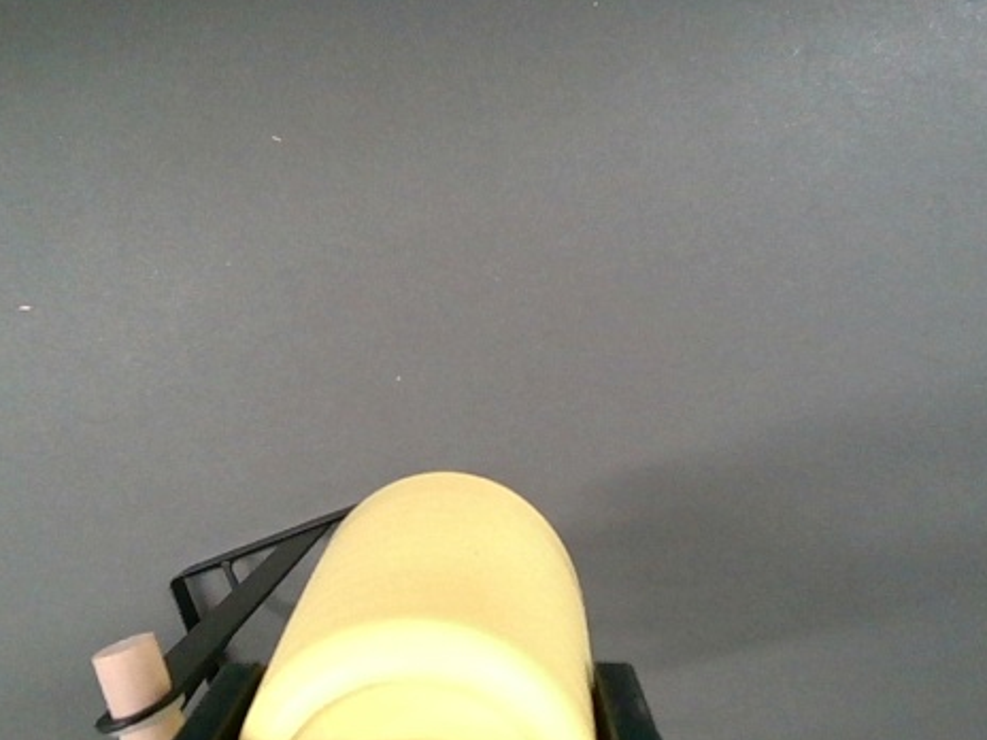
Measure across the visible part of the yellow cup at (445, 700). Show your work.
Real size ≈ 5.3 cm
Edge pixels: (256, 700), (590, 700)
Size in the image = 590 - 256 = 334 px
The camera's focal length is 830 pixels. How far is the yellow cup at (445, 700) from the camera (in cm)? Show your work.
Depth = focal length * real size / size in the image = 830 * 5.3 / 334 = 13.2 cm
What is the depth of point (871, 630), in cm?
35.0
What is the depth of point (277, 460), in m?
0.353
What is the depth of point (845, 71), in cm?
33.0
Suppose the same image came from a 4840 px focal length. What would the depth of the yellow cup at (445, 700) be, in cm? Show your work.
Depth = focal length * real size / size in the image = 4840 * 5.3 / 334 = 76.8 cm
